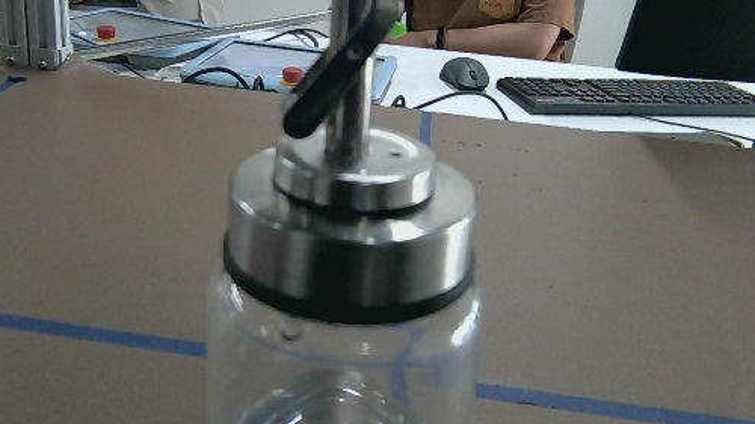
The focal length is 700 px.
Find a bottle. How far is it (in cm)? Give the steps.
Position in the image: (343, 305)
Edges: (228, 227), (470, 227)
Size in the image = 470 - 228 = 242 px
Physical size ≈ 4.7 cm
Depth = focal length * physical size / size in the image = 700 * 4.7 / 242 = 13.6 cm
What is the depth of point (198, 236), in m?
0.440
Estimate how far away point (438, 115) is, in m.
0.691
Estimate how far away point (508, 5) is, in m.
1.564
